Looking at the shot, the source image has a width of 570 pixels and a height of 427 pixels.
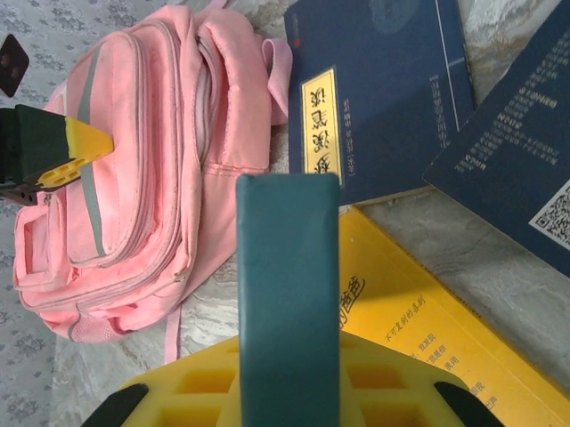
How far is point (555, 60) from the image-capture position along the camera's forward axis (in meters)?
0.153

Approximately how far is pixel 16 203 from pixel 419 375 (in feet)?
1.137

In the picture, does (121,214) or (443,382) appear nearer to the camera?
(443,382)

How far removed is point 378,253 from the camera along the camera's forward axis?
206 mm

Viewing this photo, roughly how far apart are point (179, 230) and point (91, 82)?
0.174m

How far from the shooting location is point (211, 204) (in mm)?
279

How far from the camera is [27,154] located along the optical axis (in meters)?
0.263

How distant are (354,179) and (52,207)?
352 millimetres

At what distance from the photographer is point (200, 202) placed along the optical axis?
0.273m

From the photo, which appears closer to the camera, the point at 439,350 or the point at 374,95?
the point at 439,350

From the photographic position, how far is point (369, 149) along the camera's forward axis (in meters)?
0.226

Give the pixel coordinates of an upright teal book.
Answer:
(287, 258)

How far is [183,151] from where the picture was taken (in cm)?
27.6

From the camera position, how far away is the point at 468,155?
0.171m

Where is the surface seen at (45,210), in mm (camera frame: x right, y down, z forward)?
(-288, -4, 412)

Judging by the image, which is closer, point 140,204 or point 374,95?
point 374,95

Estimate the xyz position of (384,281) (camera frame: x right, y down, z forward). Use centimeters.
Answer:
(5.6, 3.9, 20.0)

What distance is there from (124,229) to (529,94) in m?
0.287
